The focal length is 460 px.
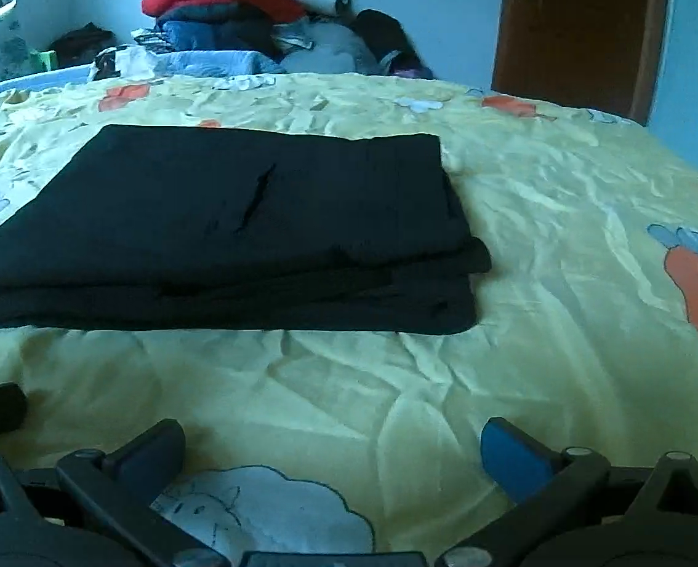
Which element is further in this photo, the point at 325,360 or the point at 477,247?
the point at 477,247

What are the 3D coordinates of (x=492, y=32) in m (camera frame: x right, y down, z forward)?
(0.768, -1.367, 2.131)

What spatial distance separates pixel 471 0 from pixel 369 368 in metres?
2.527

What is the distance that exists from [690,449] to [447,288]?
0.125 metres

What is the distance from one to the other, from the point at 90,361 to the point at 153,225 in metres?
0.080

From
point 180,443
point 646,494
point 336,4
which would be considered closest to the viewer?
point 646,494

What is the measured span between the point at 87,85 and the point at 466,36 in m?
2.063

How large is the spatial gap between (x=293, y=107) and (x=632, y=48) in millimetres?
2370

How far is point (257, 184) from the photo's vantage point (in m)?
0.245

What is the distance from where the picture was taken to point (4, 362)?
15.7 centimetres

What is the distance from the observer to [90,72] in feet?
2.845

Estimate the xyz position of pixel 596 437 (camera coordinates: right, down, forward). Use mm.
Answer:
(89, 53, 140)

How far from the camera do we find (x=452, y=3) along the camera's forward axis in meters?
2.085

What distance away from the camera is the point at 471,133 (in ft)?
1.454

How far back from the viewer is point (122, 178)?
261 millimetres

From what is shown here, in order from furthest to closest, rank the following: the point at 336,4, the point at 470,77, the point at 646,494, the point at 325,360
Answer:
the point at 470,77 → the point at 336,4 → the point at 325,360 → the point at 646,494

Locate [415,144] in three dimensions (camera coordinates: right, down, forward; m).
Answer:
(0.042, -0.088, 0.280)

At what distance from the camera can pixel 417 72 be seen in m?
2.131

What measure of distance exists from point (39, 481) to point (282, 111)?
1.547ft

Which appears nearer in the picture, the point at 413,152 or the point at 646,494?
the point at 646,494

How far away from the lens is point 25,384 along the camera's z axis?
0.149 meters

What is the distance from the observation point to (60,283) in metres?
0.174

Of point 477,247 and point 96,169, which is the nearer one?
point 477,247
